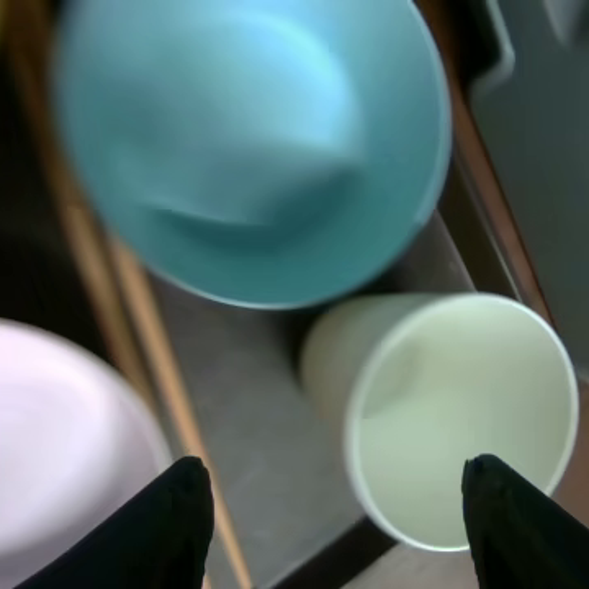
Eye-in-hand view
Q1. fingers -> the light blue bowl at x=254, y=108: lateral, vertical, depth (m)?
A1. 0.030 left, then 0.047 up, then 0.142 forward

